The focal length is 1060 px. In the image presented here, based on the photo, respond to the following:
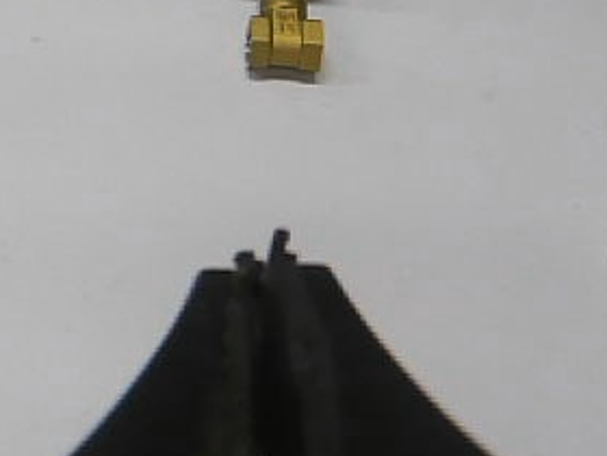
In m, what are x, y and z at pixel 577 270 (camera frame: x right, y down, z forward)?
(0.111, 0.016, 0.444)

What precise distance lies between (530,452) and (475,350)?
0.042m

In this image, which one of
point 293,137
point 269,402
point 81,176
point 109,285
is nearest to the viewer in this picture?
point 269,402

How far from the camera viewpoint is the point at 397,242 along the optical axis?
1.442ft

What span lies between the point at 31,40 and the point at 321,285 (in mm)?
395

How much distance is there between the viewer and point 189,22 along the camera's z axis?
506 millimetres

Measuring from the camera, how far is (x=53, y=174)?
434mm

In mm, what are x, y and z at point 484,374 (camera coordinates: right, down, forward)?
(66, 53, 406)

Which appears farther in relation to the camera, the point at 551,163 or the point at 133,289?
the point at 551,163

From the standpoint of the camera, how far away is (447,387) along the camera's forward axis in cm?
40.0

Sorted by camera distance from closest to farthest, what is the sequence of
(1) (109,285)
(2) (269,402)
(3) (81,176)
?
(2) (269,402)
(1) (109,285)
(3) (81,176)

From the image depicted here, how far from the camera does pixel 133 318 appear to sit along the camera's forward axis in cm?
39.8

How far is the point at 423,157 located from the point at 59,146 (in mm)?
159

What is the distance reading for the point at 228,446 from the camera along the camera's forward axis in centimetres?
8.7

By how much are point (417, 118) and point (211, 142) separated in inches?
3.82

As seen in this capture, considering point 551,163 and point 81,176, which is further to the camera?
point 551,163

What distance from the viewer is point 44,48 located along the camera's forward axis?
1.575 feet

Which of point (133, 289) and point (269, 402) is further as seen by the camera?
point (133, 289)

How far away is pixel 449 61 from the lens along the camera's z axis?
20.25 inches

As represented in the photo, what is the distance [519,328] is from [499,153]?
0.093m

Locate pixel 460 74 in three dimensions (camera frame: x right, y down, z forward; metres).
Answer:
(0.076, -0.073, 0.510)

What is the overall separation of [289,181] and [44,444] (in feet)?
0.493

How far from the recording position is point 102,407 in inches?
14.70
